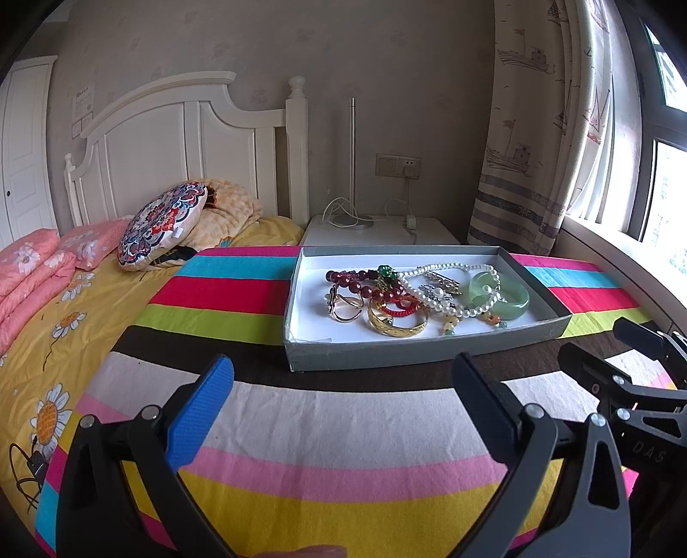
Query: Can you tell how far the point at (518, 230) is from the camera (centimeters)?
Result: 68.2 centimeters
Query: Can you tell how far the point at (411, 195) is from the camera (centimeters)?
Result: 100.8 centimeters
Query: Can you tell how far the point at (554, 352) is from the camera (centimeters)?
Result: 20.3 centimeters
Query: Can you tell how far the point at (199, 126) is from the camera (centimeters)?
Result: 82.2 centimeters
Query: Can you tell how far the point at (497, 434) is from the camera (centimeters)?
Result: 6.4 centimeters
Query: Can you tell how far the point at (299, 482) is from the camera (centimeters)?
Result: 12.4 centimeters
